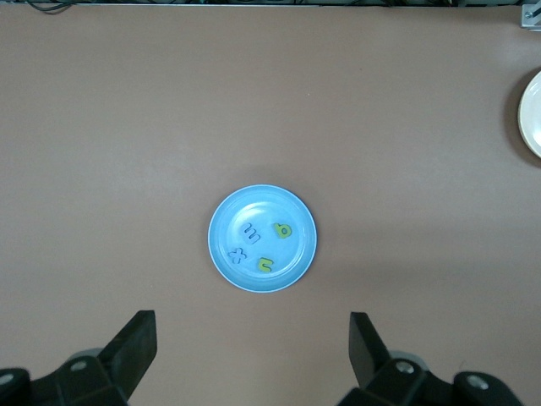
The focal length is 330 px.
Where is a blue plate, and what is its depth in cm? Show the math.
Pixel: (296, 222)
Edges: (210, 255), (314, 221)
Apparent size = sqrt((314 - 210)**2 + (255 - 221)**2) = 109 px
True size ~ 20.1 cm
Distance = focal length * true size / apparent size = 330 * 20.1 / 109 = 60.9 cm
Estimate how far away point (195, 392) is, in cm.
63.7
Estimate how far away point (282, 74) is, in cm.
62.1
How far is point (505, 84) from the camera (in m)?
0.621
